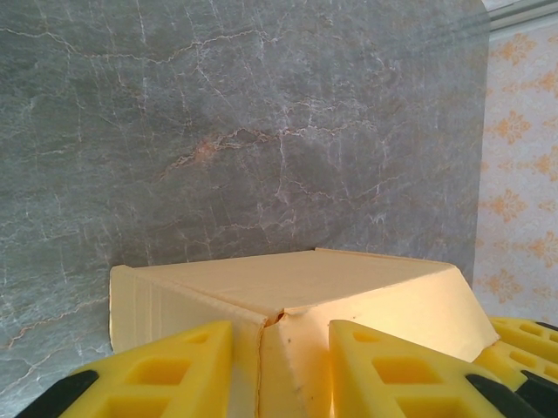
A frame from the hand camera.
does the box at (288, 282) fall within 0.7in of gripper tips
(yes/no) no
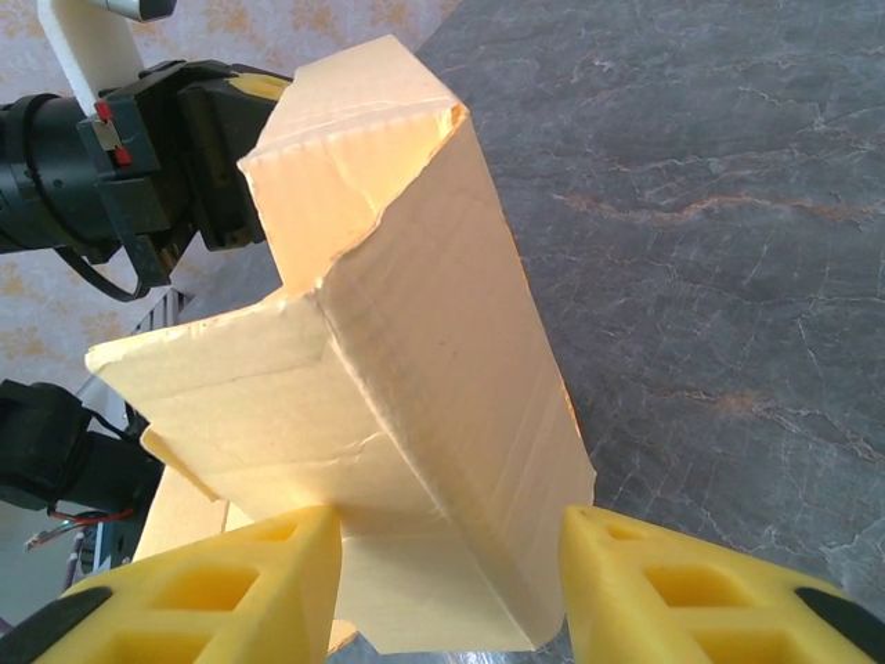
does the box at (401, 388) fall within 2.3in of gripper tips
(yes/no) yes
